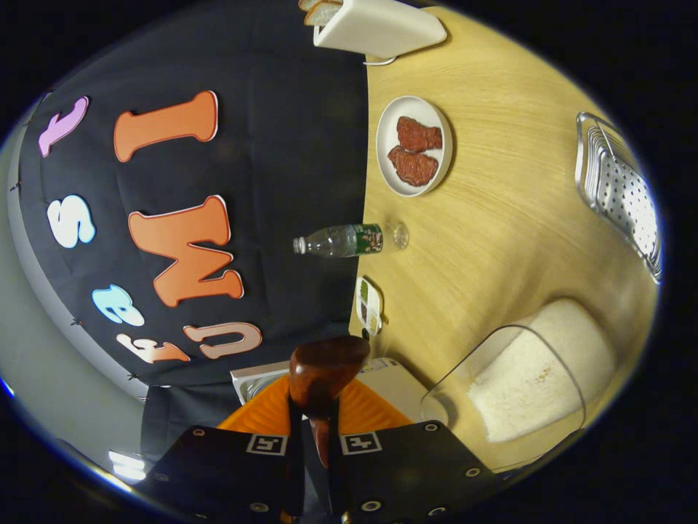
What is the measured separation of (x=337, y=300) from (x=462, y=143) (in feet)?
2.332

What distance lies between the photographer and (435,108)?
26.2cm

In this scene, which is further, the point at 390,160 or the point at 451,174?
the point at 390,160

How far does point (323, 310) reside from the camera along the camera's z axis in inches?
33.15

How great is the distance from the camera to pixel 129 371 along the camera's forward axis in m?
0.557

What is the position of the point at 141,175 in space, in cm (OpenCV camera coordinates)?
(-51.3, -26.2, 37.3)

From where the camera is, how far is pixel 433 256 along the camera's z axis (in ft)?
1.278

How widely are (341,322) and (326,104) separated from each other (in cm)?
85.3

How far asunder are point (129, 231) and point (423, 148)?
29.55 inches

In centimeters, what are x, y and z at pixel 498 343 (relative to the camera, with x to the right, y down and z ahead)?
(20.8, 12.0, 24.9)

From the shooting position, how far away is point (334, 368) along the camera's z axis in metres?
0.079

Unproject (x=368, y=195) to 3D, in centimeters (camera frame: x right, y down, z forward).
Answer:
(5.7, -19.9, 59.4)

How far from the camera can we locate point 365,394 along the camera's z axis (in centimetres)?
10.4

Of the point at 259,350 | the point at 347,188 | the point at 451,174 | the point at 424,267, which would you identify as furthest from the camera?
the point at 259,350

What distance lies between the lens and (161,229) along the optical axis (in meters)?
0.473

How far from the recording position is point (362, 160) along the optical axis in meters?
0.569

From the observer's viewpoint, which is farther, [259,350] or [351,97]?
[259,350]

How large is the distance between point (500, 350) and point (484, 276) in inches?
4.57

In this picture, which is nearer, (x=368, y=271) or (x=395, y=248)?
(x=395, y=248)

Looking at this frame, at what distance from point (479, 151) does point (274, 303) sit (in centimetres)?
74.0

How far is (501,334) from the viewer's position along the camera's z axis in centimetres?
24.7

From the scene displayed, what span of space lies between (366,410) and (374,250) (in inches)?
14.50

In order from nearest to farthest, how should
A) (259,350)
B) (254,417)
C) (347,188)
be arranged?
(254,417), (347,188), (259,350)
